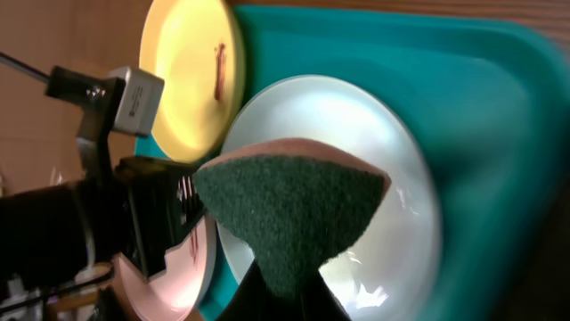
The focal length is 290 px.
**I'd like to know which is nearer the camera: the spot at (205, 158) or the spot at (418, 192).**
the spot at (418, 192)

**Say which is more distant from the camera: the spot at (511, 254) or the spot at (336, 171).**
the spot at (511, 254)

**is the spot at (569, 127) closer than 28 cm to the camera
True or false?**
true

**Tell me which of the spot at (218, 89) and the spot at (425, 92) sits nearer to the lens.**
the spot at (425, 92)

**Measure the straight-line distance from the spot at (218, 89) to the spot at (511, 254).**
about 25.7 cm

